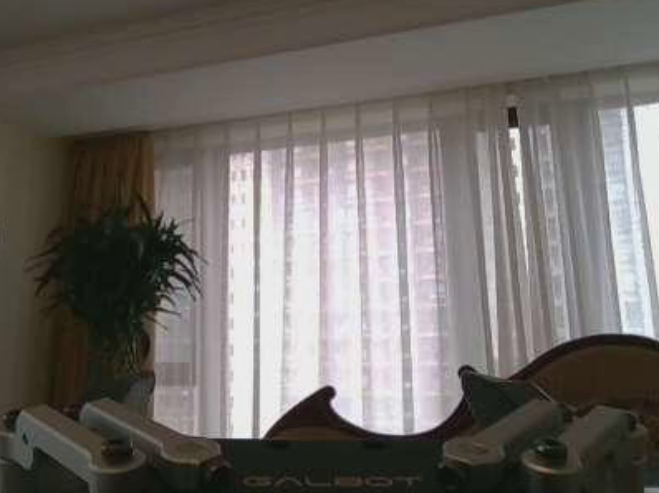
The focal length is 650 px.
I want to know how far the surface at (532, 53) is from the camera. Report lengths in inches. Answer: 107.2in
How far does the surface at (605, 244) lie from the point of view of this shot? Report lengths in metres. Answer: 2.983m
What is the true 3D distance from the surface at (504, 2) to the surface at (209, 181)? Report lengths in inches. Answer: 72.1in
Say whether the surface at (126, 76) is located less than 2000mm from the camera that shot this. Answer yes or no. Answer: No
